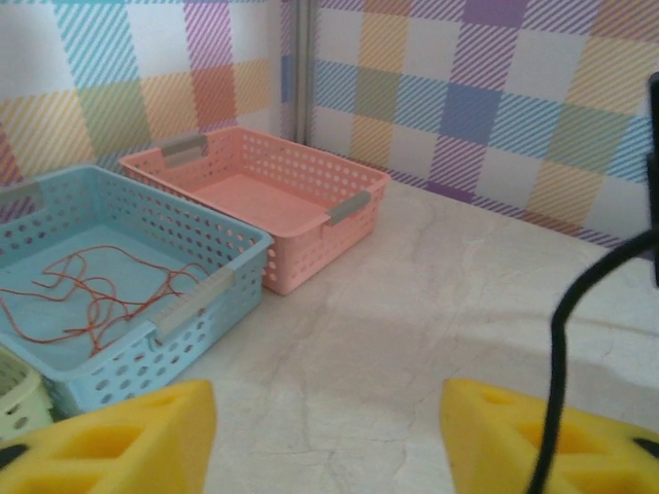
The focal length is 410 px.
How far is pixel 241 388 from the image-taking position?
336mm

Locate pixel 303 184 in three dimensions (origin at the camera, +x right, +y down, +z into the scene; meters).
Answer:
(-0.031, -0.096, 0.611)

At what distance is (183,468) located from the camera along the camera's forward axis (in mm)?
76

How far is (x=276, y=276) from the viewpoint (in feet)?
1.380

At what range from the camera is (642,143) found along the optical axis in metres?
0.552

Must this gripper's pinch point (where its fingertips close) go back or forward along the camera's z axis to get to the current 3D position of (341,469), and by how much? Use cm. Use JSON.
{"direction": "forward", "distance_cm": 19.2}

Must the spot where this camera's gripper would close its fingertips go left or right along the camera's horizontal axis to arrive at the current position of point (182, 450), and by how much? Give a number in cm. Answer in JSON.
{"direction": "left", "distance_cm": 2.7}

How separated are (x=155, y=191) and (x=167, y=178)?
0.139 metres

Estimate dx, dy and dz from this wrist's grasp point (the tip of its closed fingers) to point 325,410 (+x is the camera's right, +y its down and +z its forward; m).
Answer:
(0.001, 0.095, 0.231)

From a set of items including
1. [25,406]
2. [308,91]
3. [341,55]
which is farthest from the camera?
[308,91]

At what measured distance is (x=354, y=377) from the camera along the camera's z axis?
1.160ft

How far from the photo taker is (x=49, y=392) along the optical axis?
25.8 centimetres

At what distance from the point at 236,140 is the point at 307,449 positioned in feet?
1.625

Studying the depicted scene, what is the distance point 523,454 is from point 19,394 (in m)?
0.269

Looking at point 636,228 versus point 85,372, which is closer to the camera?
point 85,372

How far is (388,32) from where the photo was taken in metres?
0.684

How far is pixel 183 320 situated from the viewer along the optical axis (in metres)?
0.297

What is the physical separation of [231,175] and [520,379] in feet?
1.681

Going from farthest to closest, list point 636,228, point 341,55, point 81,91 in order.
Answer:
1. point 341,55
2. point 636,228
3. point 81,91

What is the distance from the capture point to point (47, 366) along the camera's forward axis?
9.56 inches

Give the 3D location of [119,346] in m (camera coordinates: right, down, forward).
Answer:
(-0.131, 0.063, 0.259)

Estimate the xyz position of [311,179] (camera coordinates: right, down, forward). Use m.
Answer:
(-0.018, -0.102, 0.599)

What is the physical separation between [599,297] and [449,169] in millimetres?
341

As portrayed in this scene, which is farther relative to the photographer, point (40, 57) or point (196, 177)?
point (196, 177)

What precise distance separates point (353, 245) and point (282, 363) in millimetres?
211

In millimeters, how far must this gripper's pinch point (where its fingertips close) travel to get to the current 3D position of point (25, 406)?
237

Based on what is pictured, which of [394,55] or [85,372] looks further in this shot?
[394,55]
